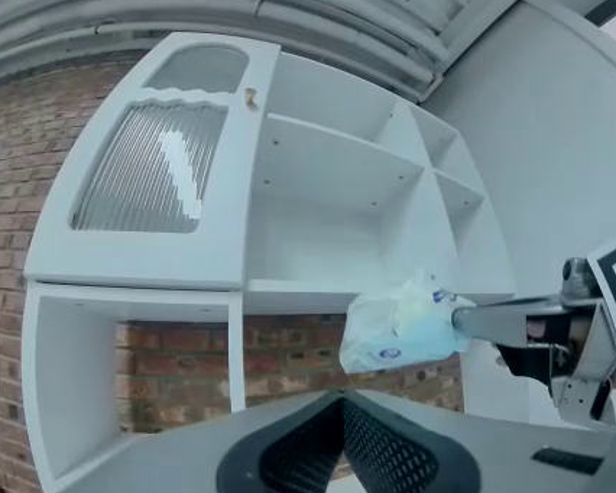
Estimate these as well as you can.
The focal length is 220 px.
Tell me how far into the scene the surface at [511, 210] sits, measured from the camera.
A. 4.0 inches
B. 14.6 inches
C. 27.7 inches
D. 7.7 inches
C
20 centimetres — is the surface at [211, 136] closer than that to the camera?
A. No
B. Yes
A
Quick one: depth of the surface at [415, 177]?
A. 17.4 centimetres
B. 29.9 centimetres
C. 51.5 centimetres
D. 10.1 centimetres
C
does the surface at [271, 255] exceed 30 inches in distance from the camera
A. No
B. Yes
A
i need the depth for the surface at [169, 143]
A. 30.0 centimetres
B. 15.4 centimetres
A
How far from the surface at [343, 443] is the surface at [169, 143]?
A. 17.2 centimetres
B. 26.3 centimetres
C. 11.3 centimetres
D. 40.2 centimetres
D
